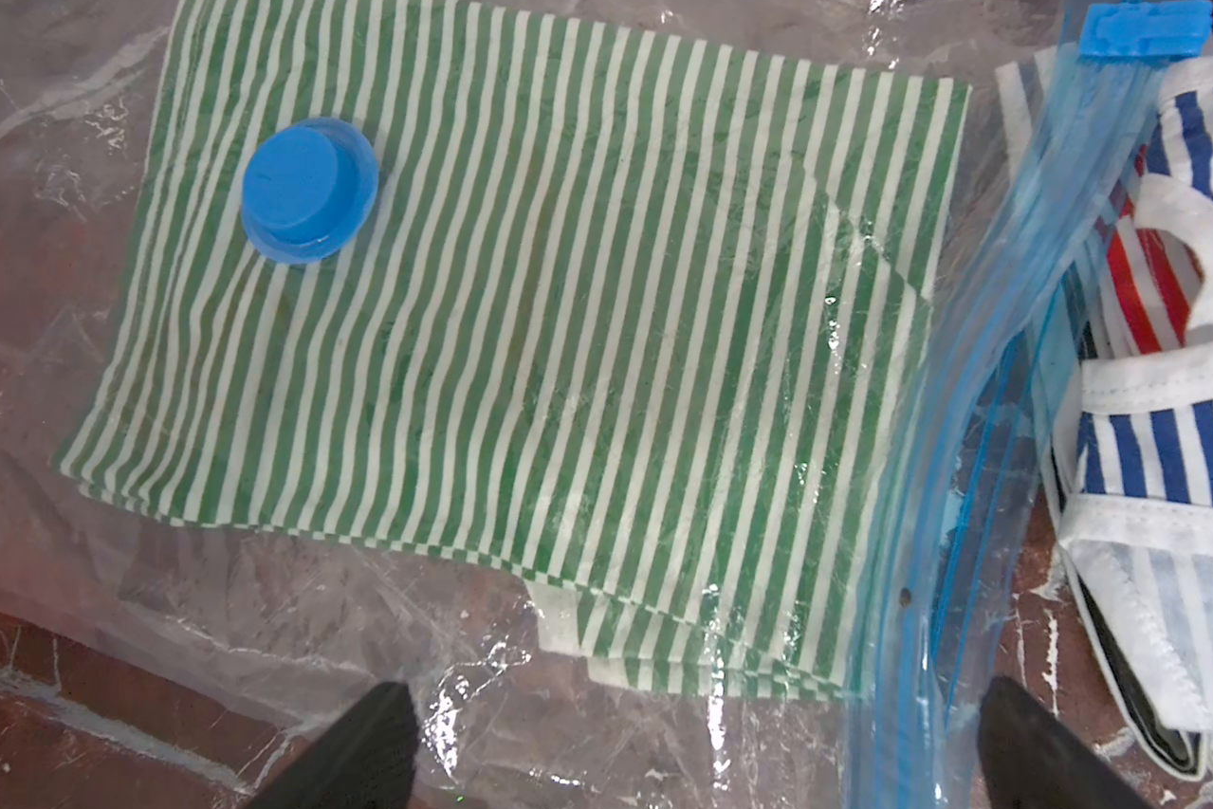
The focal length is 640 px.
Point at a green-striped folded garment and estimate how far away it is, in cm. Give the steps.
Location: (533, 303)
Endpoints: (138, 226), (895, 407)
Apparent size = √((895 − 138)² + (407 − 226)²) = 778 px
Real size ≈ 29.2 cm
Depth = focal length × real size ÷ apparent size = 640 × 29.2 ÷ 778 = 24.0 cm
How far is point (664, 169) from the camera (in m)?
0.232
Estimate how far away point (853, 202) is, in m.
0.222
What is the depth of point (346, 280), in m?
0.232
